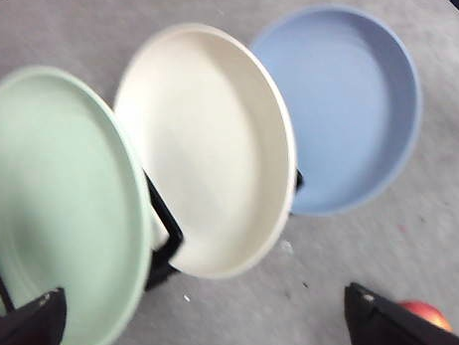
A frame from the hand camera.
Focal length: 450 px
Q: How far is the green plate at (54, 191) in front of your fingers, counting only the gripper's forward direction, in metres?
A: Along the gripper's pointing direction, the green plate at (54, 191) lies ahead of the fingertips by 0.217 m.
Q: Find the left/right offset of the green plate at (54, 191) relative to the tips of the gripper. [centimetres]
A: The sideways correction needed to align the end effector with the green plate at (54, 191) is 11.7 cm left.
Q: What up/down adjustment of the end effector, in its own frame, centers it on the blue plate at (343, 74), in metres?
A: The up/down offset of the blue plate at (343, 74) from the tool axis, in the end effector's frame, is 0.040 m up.
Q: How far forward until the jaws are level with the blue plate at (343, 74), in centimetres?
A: Measured along the approach axis, the fingertips are short of the blue plate at (343, 74) by 35.0 cm.
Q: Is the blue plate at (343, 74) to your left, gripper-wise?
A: No
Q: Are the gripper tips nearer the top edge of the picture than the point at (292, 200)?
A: No.
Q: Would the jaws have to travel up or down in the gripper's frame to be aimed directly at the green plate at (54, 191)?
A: In gripper coordinates, pointing straight at the green plate at (54, 191) requires the gripper to move down.
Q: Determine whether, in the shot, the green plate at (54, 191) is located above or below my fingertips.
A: The green plate at (54, 191) appears above the fingertips in the shot.
